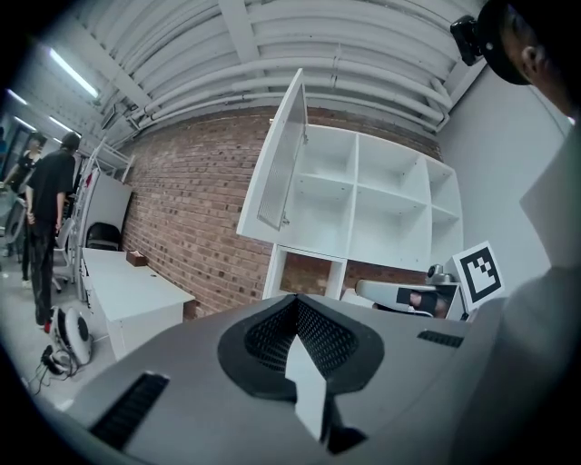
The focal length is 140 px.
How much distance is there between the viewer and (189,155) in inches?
41.79

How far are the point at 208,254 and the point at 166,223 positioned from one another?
575 millimetres

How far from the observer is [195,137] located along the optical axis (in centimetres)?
109.8

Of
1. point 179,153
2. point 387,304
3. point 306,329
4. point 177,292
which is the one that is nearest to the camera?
point 306,329

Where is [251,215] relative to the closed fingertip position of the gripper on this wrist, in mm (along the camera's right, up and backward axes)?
(-94, 85, -168)

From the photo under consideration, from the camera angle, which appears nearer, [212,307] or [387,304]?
[387,304]

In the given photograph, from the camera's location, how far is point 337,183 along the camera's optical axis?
1.868ft

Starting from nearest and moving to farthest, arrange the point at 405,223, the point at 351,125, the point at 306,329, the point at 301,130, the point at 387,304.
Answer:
1. the point at 306,329
2. the point at 387,304
3. the point at 301,130
4. the point at 405,223
5. the point at 351,125

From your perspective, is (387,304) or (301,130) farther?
(301,130)

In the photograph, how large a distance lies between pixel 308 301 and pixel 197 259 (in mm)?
1082

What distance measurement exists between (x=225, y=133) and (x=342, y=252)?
1.412 meters

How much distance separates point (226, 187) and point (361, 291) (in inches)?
42.06

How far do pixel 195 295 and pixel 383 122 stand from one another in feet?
7.142

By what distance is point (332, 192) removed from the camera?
664 millimetres

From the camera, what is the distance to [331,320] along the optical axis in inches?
2.73

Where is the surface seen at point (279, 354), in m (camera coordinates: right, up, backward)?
(-0.009, -0.090, -0.079)

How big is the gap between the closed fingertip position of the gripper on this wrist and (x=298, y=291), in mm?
747

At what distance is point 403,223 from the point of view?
0.675m

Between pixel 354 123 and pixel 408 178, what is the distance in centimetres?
68.9

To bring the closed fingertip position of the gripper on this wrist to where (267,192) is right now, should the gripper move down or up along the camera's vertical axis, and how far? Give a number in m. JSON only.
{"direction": "up", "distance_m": 0.150}

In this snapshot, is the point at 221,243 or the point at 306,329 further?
the point at 221,243

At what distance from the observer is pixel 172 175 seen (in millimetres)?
1048

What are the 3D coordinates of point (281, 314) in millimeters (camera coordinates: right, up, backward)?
(-7, -57, -84)

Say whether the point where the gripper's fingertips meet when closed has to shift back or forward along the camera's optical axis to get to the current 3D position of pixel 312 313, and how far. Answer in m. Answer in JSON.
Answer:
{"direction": "back", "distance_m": 0.025}

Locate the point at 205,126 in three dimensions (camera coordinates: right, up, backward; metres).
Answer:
(-0.927, 1.119, -1.111)

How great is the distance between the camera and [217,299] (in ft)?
2.736

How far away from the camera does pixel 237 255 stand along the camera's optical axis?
2.839ft
